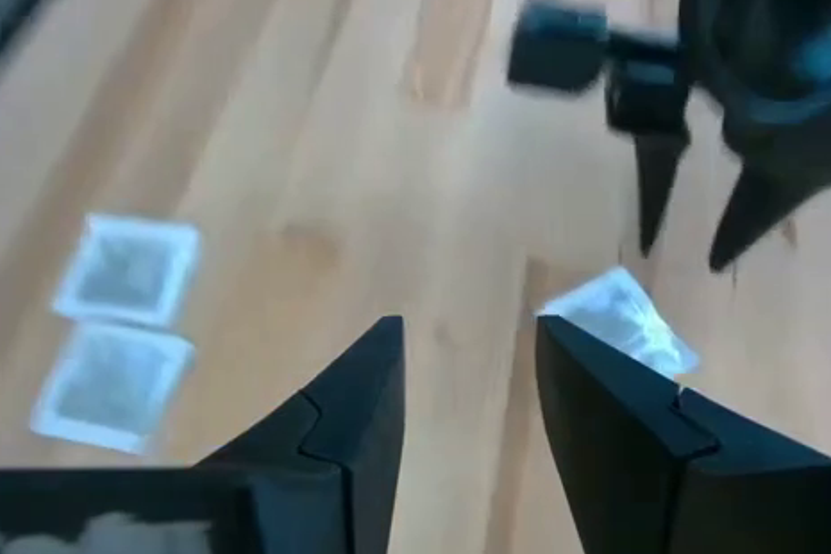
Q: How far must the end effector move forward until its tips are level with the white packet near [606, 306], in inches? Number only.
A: 5.9
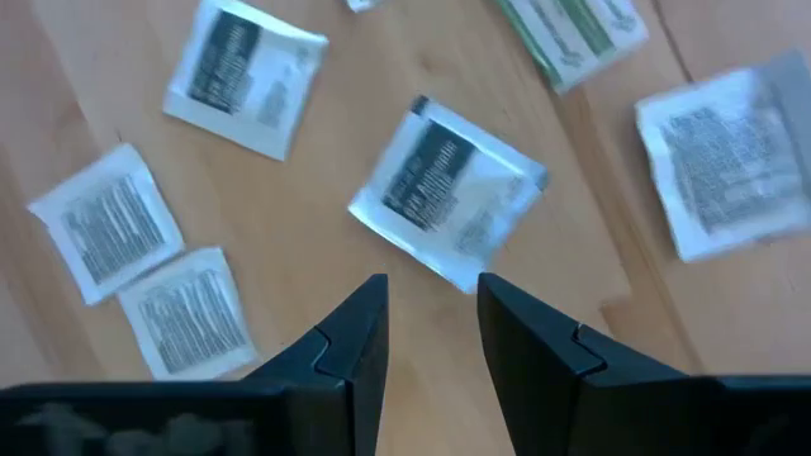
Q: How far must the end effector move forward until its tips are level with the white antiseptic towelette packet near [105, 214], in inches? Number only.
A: 2.8
